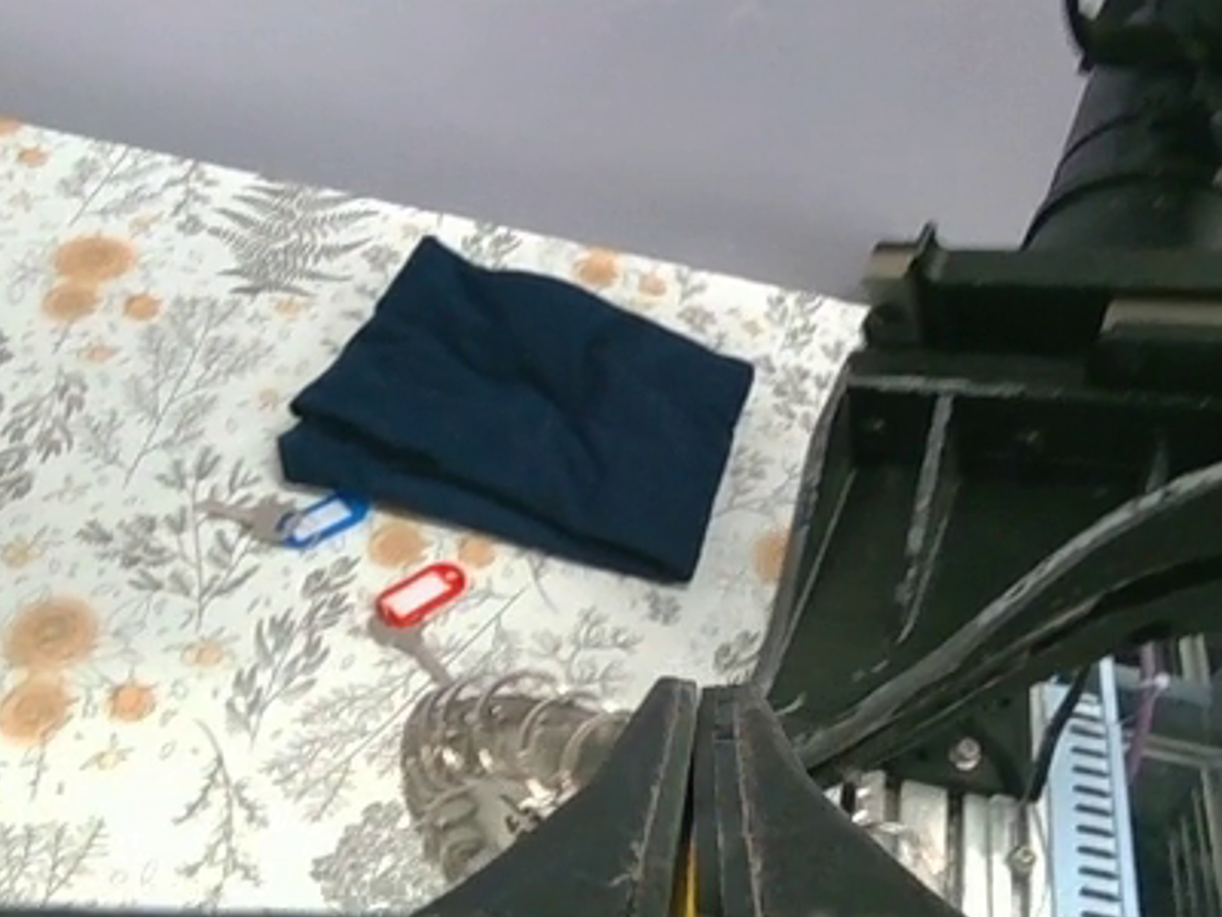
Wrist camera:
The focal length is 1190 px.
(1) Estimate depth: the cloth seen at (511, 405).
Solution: 0.637 m.
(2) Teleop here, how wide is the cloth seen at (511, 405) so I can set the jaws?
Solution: 0.215 m.
